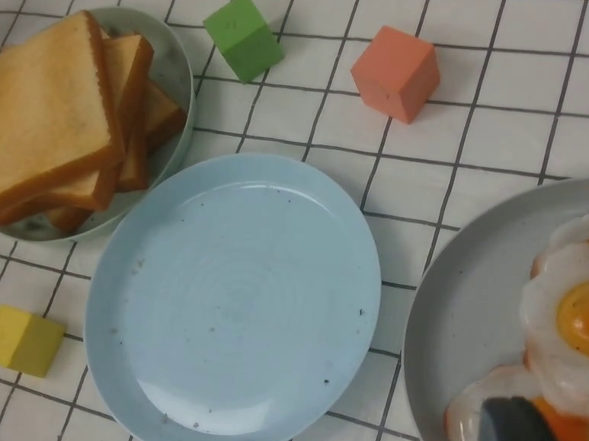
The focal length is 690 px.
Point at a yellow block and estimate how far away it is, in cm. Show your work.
Pixel: (16, 340)
Opposite edges: (6, 367), (26, 312)
Apparent size = √((26 - 6)² + (367 - 312)²) = 59 px
Actual size ≈ 3.5 cm
Depth = focal length · actual size / apparent size = 690 · 3.5 / 59 = 40.9 cm
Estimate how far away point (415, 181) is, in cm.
41.2
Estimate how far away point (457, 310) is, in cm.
37.5
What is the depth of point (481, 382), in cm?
35.1
